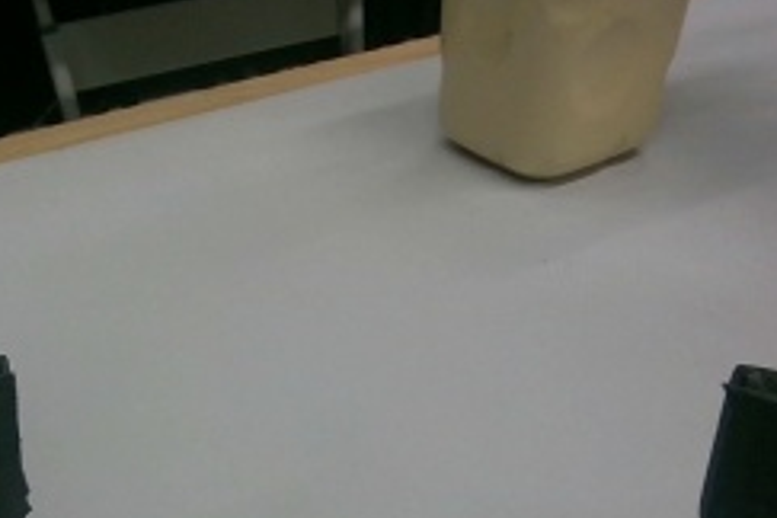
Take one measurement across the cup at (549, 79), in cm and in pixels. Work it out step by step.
Real span ≈ 9.6 cm
Edges: (442, 79), (663, 79)
Span in pixels = 663 − 442 = 221 px
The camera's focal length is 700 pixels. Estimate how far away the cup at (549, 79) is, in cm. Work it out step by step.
Distance from the camera = focal length × real span / span in pixels = 700 × 9.6 / 221 = 30.4 cm
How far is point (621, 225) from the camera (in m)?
0.287
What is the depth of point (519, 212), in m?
0.300
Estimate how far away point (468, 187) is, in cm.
32.2
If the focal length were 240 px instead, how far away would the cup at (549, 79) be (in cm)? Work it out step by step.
Distance from the camera = focal length × real span / span in pixels = 240 × 9.6 / 221 = 10.4 cm
